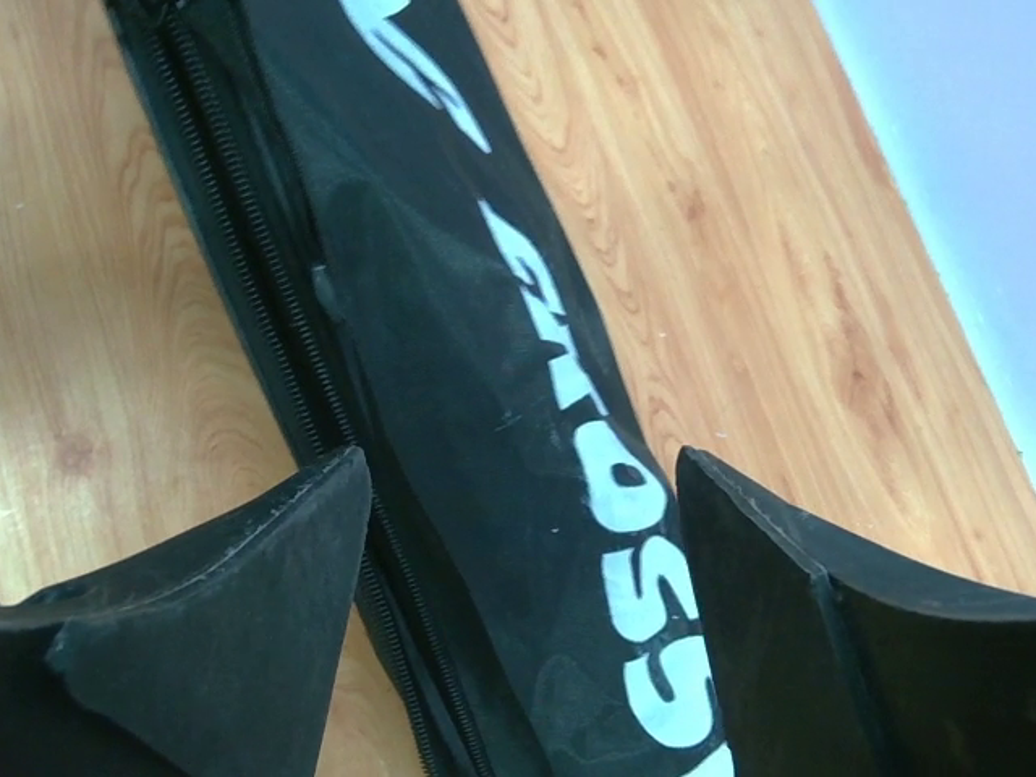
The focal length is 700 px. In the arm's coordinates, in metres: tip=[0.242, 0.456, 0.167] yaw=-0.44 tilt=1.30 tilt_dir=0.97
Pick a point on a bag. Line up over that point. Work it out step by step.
Bag: pixel (392, 259)
Where the gripper would land: (332, 555)
Offset right in the picture: about -0.010 m (as if seen from straight overhead; perspective puts the point's pixel right of the landing spot)
Offset up in the picture: about 0.085 m
Picture right, in the arm's axes = (cos(yaw), sin(yaw)) = (cos(-0.44), sin(-0.44)) = (0.905, -0.426)
Picture up, in the arm's axes = (-sin(yaw), cos(yaw)) = (0.426, 0.905)
Move = offset right * picture right + offset up * picture up = -0.010 * (0.905, -0.426) + 0.085 * (0.426, 0.905) = (0.027, 0.081) m
New position = tip + move = (0.242, 0.456) + (0.027, 0.081) = (0.269, 0.537) m
Length of the move = sqrt(0.027^2 + 0.081^2) = 0.085 m
Already lined up (within 0.02 m)? 0.085 >= 0.02, so no
